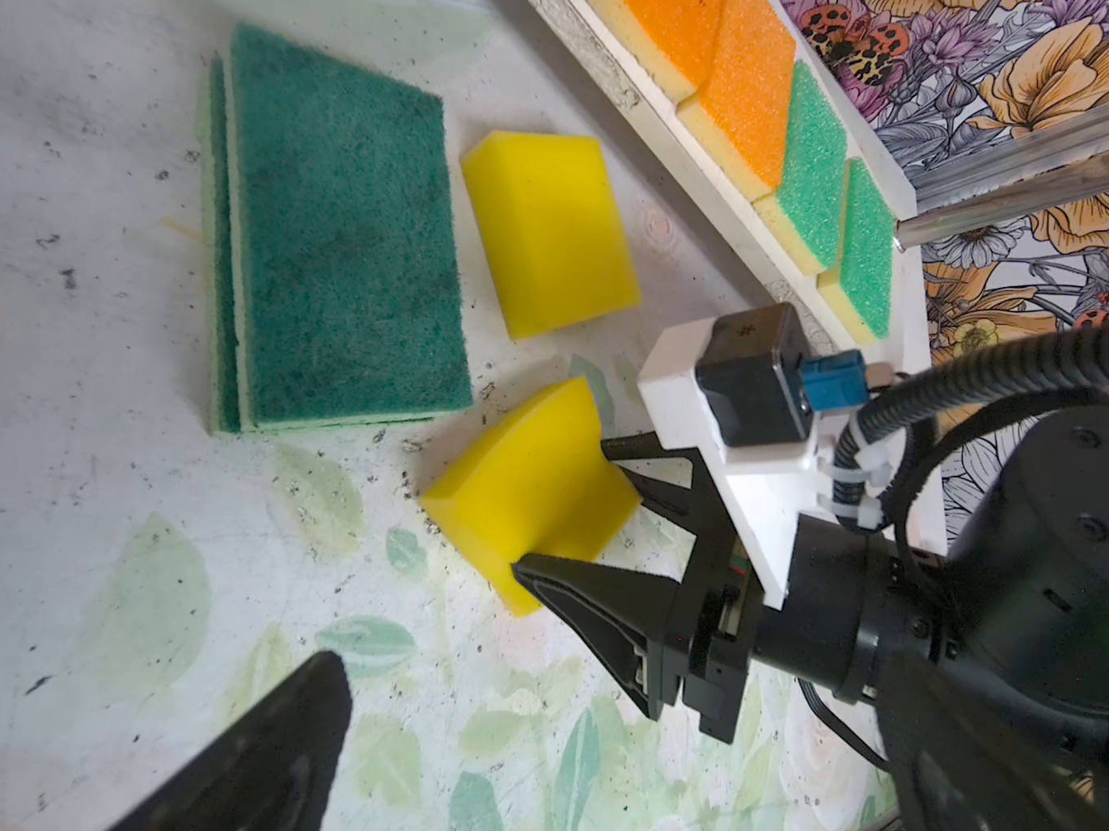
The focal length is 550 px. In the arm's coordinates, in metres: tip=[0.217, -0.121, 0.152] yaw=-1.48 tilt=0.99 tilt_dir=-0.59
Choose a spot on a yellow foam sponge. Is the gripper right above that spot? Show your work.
Yellow foam sponge: pixel (531, 494)
Going straight down, the gripper lands at: (329, 601)
Gap right in the picture ≈ 0.068 m
Gap up in the picture ≈ 0.036 m
Picture right, in the arm's axes = (cos(yaw), sin(yaw)) = (cos(-1.48), sin(-1.48)) = (0.091, -0.996)
Picture up, in the arm's axes = (-sin(yaw), cos(yaw)) = (0.996, 0.091)
Move = gap right · picture right + gap up · picture up = 0.068 · (0.091, -0.996) + 0.036 · (0.996, 0.091) = (0.042, -0.064) m
Goal = tip + move = (0.217, -0.121) + (0.042, -0.064) = (0.259, -0.185) m
Distance to move = √(0.042² + (-0.064)²) = 0.077 m
Lined up (within 0.02 m)? 0.077 ≥ 0.02, so no
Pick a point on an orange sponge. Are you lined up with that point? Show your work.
Orange sponge: pixel (736, 110)
Going straight down, the gripper lands at: (329, 601)
Gap right in the picture ≈ 0.144 m
Gap up in the picture ≈ 0.219 m
Picture right, in the arm's axes = (cos(yaw), sin(yaw)) = (cos(-1.48), sin(-1.48)) = (0.091, -0.996)
Picture up, in the arm's axes = (-sin(yaw), cos(yaw)) = (0.996, 0.091)
Move = gap right · picture right + gap up · picture up = 0.144 · (0.091, -0.996) + 0.219 · (0.996, 0.091) = (0.231, -0.123) m
Goal = tip + move = (0.217, -0.121) + (0.231, -0.123) = (0.448, -0.244) m
Distance to move = √(0.231² + (-0.123)²) = 0.262 m
Lined up (within 0.02 m)? 0.262 ≥ 0.02, so no
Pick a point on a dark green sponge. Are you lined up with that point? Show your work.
Dark green sponge: pixel (342, 204)
Going straight down, the gripper lands at: (329, 601)
Gap right in the picture ≈ -0.023 m (as if seen from straight overhead; perspective puts the point's pixel right of the landing spot)
Gap up in the picture ≈ 0.120 m
Picture right, in the arm's axes = (cos(yaw), sin(yaw)) = (cos(-1.48), sin(-1.48)) = (0.091, -0.996)
Picture up, in the arm's axes = (-sin(yaw), cos(yaw)) = (0.996, 0.091)
Move = gap right · picture right + gap up · picture up = -0.023 · (0.091, -0.996) + 0.120 · (0.996, 0.091) = (0.117, 0.034) m
Goal = tip + move = (0.217, -0.121) + (0.117, 0.034) = (0.334, -0.087) m
Distance to move = √(0.117² + 0.034²) = 0.122 m
Lined up (within 0.02 m)? 0.122 ≥ 0.02, so no
